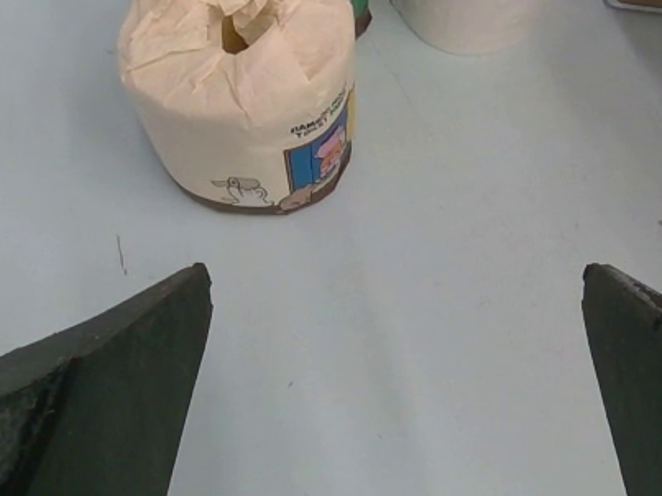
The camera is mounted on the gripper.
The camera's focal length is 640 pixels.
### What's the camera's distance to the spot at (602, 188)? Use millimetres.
407 mm

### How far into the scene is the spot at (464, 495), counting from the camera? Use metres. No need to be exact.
0.34 m

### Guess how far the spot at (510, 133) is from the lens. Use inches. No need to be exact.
17 in

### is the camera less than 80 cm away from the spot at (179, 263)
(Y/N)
Y

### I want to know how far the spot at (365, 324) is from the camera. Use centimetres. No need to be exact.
37 cm

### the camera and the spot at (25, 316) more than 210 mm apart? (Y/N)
Y

